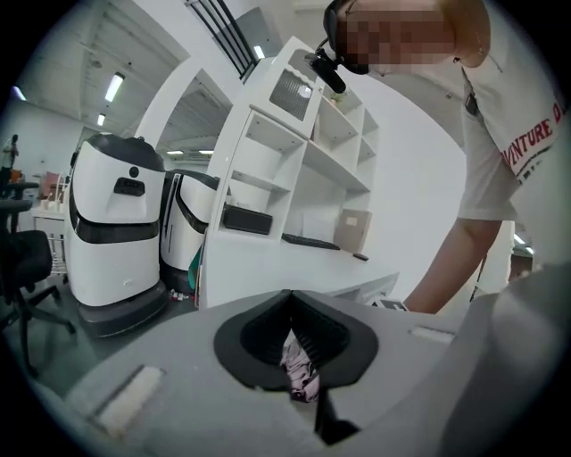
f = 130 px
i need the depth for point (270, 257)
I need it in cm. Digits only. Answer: 38
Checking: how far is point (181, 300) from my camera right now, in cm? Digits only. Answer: 89
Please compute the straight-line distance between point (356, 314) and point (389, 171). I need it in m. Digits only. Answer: 1.19
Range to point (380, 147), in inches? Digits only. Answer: 36
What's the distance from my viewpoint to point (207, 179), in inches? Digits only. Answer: 39
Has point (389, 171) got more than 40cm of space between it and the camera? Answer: Yes
